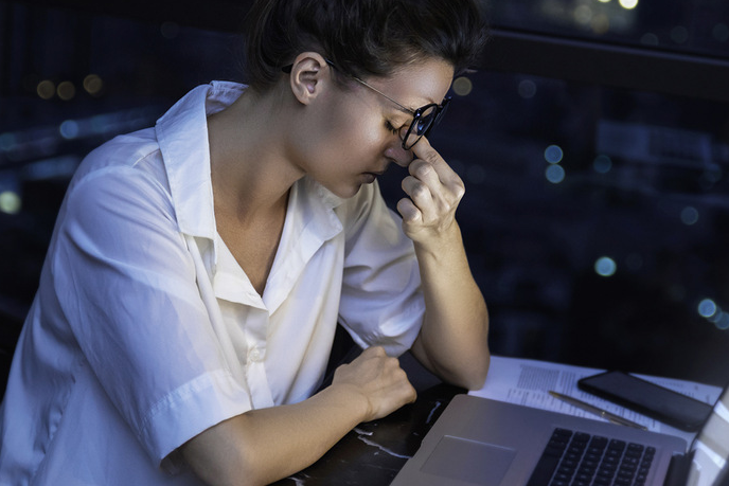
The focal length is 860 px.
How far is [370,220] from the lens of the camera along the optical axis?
153 cm

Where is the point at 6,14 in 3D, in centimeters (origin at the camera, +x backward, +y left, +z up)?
(-225, 93, 59)

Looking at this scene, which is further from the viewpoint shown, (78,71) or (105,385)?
(78,71)

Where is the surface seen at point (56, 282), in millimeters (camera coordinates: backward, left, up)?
(-1160, 410, -52)

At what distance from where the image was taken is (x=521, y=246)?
2.13 m

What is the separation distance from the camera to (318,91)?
1.22 meters

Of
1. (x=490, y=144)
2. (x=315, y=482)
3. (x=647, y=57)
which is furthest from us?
(x=490, y=144)

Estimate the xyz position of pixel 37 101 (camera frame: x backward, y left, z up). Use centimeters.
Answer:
(-231, 87, 38)

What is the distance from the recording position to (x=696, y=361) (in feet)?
6.82

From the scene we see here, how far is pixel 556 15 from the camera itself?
1.91 meters

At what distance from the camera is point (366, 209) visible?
5.02 feet

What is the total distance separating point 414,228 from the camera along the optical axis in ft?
4.47

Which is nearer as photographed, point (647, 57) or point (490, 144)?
point (647, 57)

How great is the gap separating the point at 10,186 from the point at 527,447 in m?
1.76

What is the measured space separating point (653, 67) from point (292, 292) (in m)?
0.91

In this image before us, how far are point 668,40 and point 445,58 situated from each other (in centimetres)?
87

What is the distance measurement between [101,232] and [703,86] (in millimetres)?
1251

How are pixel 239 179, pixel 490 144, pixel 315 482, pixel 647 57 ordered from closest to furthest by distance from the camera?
pixel 315 482
pixel 239 179
pixel 647 57
pixel 490 144

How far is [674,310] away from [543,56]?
2.40ft

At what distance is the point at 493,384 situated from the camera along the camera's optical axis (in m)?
1.42

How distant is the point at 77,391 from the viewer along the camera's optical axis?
1.18 meters

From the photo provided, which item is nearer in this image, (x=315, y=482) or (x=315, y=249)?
(x=315, y=482)

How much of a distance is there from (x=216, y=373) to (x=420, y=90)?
49 centimetres
